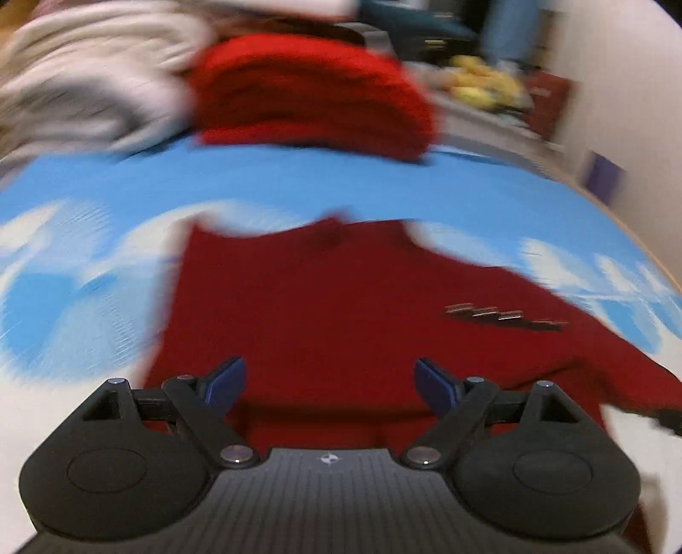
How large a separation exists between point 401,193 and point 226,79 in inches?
16.67

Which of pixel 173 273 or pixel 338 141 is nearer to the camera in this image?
pixel 173 273

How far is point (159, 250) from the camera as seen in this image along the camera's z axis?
342 millimetres

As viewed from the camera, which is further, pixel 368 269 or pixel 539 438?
pixel 368 269

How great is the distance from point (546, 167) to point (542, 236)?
35.43 inches

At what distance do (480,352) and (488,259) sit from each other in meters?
0.231

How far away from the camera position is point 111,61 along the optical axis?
16.78 inches

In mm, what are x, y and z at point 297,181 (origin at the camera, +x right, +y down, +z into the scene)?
(-60, -181, 539)

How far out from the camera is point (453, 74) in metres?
1.170

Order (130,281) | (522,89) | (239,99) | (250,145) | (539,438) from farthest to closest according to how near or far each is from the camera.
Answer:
(522,89) → (250,145) → (239,99) → (130,281) → (539,438)

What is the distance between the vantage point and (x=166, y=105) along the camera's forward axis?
1.641 ft

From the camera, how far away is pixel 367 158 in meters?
0.700

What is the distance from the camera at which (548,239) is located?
1.920 ft

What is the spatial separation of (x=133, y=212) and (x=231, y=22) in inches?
20.03

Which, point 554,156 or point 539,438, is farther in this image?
point 554,156

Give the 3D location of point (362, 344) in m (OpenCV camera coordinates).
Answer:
(0.028, 0.054, 0.278)

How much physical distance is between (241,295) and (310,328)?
3.02 inches

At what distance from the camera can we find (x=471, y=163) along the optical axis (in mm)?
876

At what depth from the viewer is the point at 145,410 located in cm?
8.2

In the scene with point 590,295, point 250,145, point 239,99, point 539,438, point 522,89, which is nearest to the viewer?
point 539,438

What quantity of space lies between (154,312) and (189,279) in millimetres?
54

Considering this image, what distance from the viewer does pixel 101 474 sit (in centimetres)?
4.2

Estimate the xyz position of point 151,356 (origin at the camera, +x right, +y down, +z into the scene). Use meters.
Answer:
(-0.156, 0.063, 0.239)
